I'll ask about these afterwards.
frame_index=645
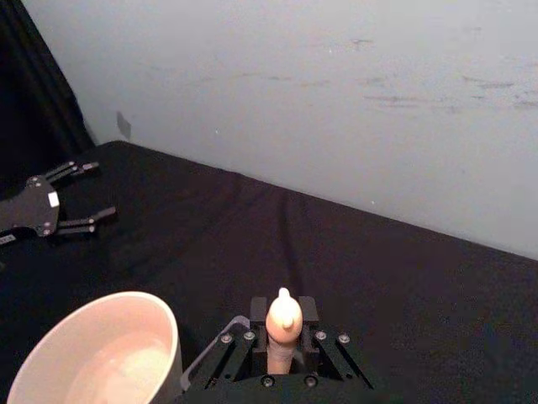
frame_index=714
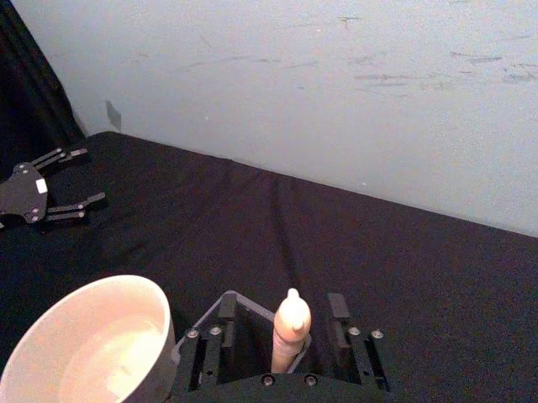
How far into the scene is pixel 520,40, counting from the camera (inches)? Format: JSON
{"answer_in": 10.5}
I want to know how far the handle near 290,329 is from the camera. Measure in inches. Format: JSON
{"answer_in": 5.5}
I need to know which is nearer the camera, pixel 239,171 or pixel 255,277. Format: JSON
{"answer": "pixel 255,277"}
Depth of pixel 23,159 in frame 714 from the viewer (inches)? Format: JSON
{"answer_in": 33.4}
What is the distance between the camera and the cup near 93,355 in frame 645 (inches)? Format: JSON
{"answer_in": 12.3}
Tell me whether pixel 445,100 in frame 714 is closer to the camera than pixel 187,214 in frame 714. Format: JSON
{"answer": true}
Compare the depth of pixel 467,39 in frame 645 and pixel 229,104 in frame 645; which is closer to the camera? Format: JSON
{"answer": "pixel 467,39 in frame 645"}
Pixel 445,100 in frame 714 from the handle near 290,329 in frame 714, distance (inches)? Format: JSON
{"answer_in": 11.6}
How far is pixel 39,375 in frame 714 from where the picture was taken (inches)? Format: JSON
{"answer_in": 10.5}
